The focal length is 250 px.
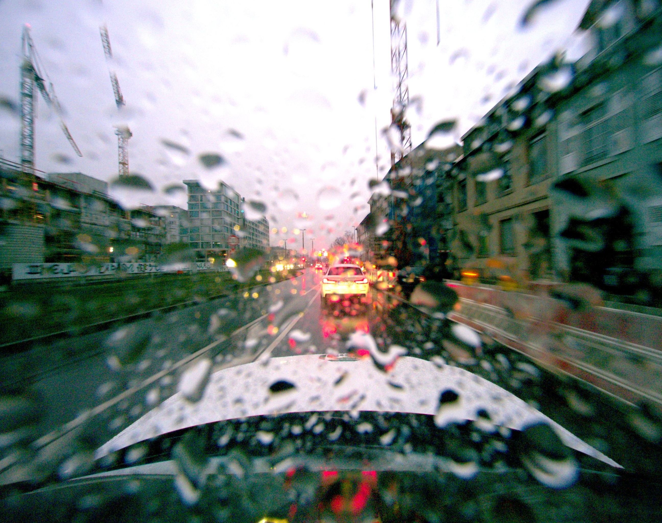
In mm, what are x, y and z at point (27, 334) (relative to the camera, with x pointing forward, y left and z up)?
(5146, 6401, -1529)

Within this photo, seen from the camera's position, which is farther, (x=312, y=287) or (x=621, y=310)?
(x=312, y=287)

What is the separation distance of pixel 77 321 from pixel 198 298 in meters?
4.11

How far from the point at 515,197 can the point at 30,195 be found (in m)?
57.8

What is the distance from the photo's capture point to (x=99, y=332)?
5.90 m

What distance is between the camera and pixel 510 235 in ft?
47.1

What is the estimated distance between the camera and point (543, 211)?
39.4 feet

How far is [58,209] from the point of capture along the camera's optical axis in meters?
41.9

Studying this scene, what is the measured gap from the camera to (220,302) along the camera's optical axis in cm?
1268

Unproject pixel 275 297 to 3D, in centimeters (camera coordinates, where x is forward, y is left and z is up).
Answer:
(1352, 328, -201)

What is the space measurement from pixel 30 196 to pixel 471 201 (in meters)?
56.1

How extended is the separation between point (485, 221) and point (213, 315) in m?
17.3

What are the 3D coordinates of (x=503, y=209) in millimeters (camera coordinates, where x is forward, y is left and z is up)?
(14541, -9828, 2958)

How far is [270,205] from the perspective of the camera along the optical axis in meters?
13.5

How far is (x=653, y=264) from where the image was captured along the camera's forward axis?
7991 millimetres

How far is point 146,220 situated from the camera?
62.4 metres

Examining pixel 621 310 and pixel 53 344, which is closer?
pixel 621 310

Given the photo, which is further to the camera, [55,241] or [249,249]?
[55,241]

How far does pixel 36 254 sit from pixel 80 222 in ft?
42.9

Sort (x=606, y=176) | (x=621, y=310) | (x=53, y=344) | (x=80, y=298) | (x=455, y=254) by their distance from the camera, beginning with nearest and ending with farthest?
(x=621, y=310), (x=53, y=344), (x=606, y=176), (x=80, y=298), (x=455, y=254)

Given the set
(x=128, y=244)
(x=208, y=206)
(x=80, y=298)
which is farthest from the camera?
(x=128, y=244)

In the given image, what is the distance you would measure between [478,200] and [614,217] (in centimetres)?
847

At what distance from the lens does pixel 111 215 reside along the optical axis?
5262 cm
